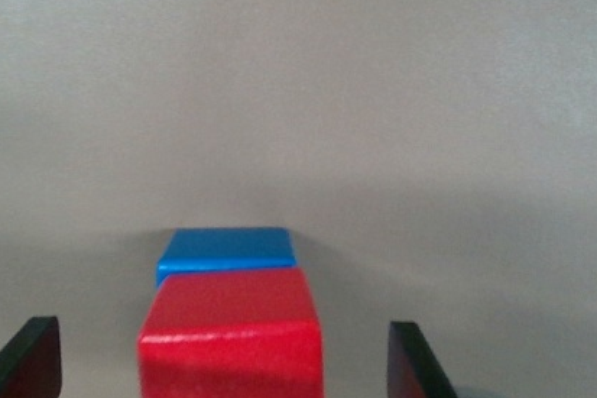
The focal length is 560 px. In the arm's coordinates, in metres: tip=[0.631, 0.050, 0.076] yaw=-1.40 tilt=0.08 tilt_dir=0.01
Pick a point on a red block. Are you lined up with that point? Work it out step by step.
Red block: at (230, 381)
Where the gripper would land: (230, 335)
Error right in the picture ≈ 0.001 m
Error up in the picture ≈ -0.004 m
Picture right, in the arm's axes = (cos(yaw), sin(yaw)) = (cos(-1.40), sin(-1.40)) = (0.170, -0.985)
Picture up, in the arm's axes = (-sin(yaw), cos(yaw)) = (0.985, 0.170)
Move = error right × picture right + error up × picture up = 0.001 × (0.170, -0.985) + (-0.004) × (0.985, 0.170) = (-0.004, -0.002) m
Target = tip + move = (0.631, 0.050) + (-0.004, -0.002) = (0.627, 0.048) m
Distance to move = √((-0.004)² + (-0.002)²) = 0.004 m
Lined up (within 0.02 m)? 0.004 < 0.02, so yes
